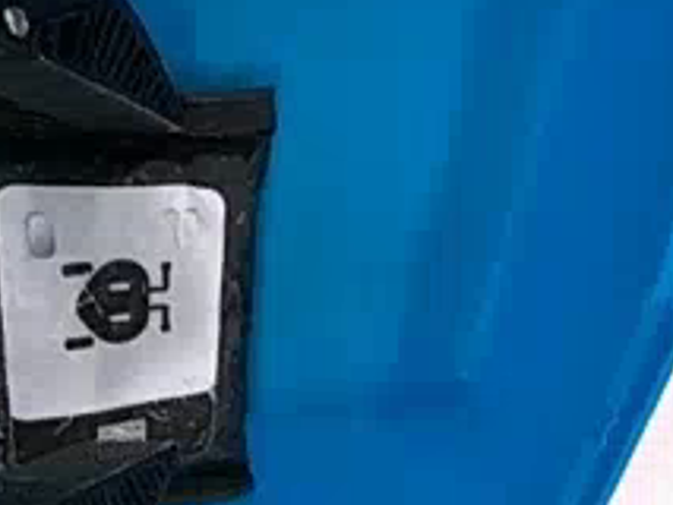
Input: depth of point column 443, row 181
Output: 24.4 cm
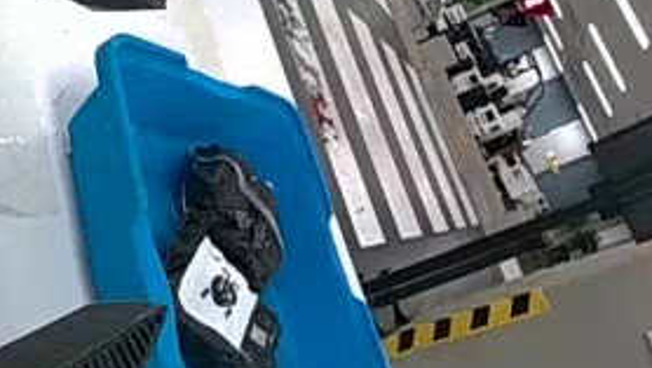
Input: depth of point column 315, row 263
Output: 47.5 cm
